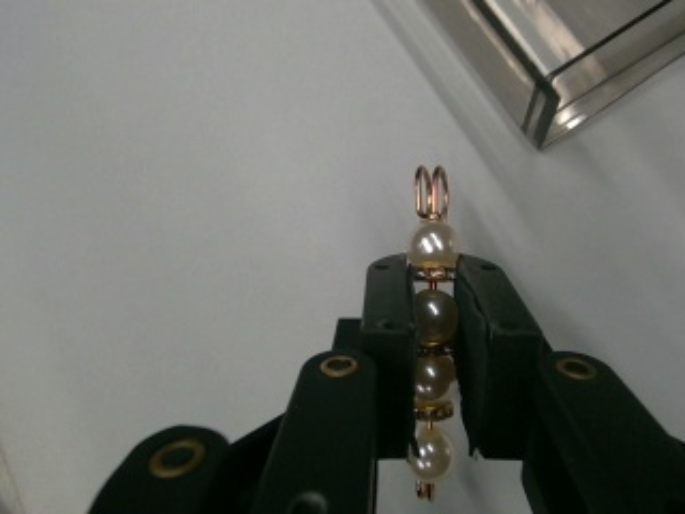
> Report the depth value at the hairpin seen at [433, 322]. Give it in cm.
around 8.8 cm
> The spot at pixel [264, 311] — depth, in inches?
around 5.4 in
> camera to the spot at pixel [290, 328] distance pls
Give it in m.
around 0.135 m
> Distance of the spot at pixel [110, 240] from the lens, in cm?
around 15.3 cm
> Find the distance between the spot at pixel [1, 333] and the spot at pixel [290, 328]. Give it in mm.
around 94 mm
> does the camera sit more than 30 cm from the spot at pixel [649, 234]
no
